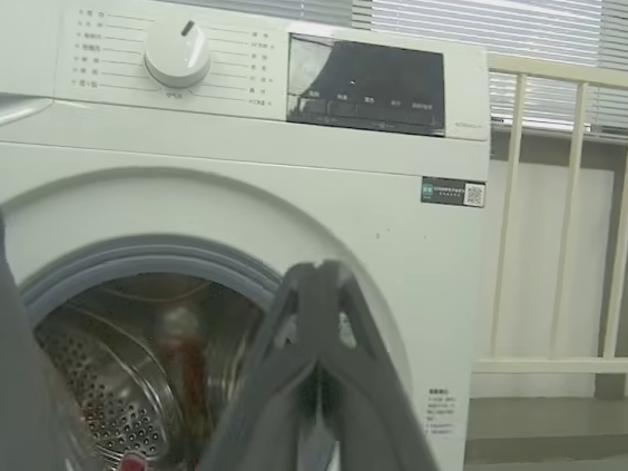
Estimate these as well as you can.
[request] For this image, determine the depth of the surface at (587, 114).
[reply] That's 164 cm.
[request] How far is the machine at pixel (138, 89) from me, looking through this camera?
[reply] Roughly 46 cm.
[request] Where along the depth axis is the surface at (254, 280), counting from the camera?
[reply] The surface at (254, 280) sits about 50 cm away.
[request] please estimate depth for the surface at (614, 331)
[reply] 171 cm, roughly.
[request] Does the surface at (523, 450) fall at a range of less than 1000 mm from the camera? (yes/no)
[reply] No.
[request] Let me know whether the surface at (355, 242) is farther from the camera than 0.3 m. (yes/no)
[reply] Yes.
